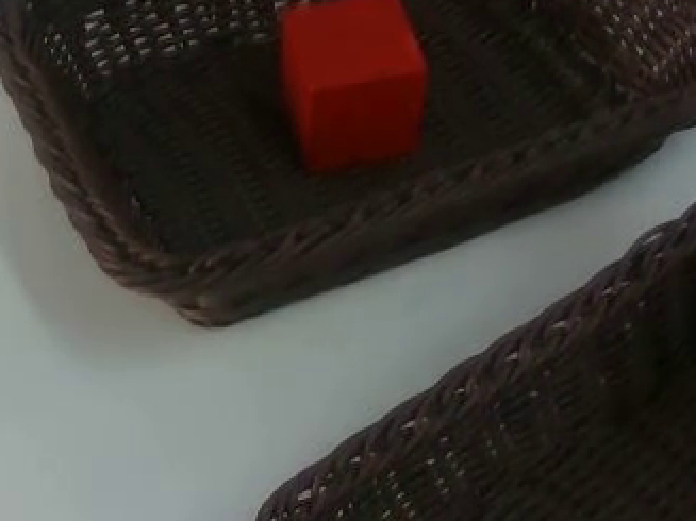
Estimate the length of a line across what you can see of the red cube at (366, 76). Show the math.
Actual size: about 5.9 cm
Opposite edges: (285, 94), (427, 64)
Size in the image = sqrt((427 - 285)^2 + (94 - 64)^2) = 145 px
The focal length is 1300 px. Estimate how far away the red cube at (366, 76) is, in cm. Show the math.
Depth = focal length * actual size / size in the image = 1300 * 5.9 / 145 = 52.9 cm
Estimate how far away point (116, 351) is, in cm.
54.0
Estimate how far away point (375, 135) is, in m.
0.55
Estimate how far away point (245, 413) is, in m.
0.52
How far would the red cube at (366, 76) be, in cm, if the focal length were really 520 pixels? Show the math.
Depth = focal length * actual size / size in the image = 520 * 5.9 / 145 = 21.2 cm
